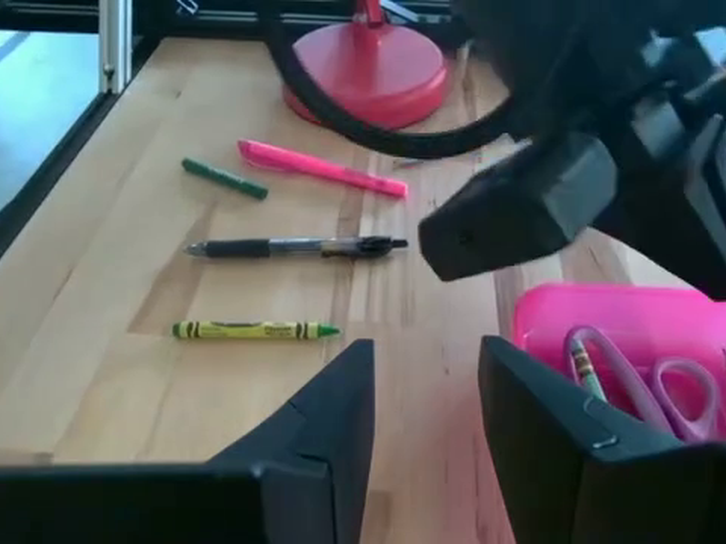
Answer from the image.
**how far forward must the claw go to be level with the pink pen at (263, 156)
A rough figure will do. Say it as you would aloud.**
twenty-eight centimetres

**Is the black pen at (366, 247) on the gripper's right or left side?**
left

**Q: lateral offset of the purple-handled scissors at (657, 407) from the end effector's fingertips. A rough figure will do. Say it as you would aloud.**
thirteen centimetres to the right

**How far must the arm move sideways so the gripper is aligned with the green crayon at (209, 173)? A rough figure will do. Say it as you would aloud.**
thirteen centimetres to the left

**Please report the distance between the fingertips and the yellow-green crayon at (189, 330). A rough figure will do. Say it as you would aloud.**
twenty centimetres

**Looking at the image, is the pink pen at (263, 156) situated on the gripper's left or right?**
left

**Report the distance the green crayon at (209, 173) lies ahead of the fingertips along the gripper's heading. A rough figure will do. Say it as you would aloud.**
twenty-six centimetres

